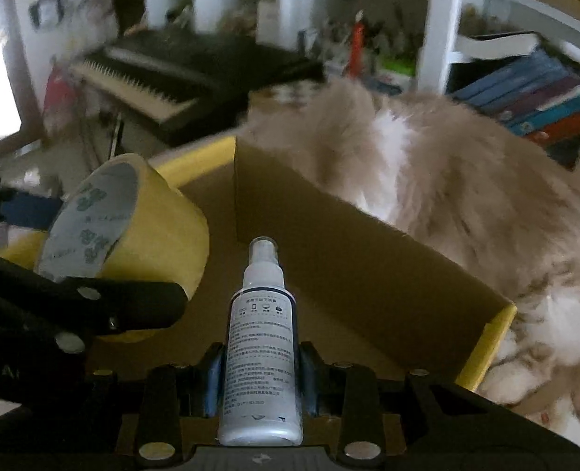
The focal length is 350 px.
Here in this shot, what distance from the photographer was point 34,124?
1.974 metres

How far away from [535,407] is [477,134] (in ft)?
0.899

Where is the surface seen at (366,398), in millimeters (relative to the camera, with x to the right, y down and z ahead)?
(18, 37, 73)

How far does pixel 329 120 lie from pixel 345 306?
18.2 centimetres

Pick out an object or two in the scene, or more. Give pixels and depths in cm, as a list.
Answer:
- white spray bottle (261,353): 11.0 cm
- open cardboard box (366,255): 22.9 cm
- fluffy cat (483,199): 30.1 cm

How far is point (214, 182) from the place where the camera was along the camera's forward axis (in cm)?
28.4

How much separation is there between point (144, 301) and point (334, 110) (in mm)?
282

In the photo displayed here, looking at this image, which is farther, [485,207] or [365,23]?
[365,23]

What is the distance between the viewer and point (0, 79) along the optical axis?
1.608m

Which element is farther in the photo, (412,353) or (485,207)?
(485,207)

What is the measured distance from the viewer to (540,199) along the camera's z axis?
27.7 centimetres

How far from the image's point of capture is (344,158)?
0.308 metres

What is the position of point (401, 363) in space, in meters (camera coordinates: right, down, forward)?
(0.089, 0.098, 0.250)

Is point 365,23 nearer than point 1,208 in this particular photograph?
No

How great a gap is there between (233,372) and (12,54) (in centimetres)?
267.3

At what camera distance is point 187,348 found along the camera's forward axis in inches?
10.18

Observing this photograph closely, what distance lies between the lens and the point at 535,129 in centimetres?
44.3

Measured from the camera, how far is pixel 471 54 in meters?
0.436
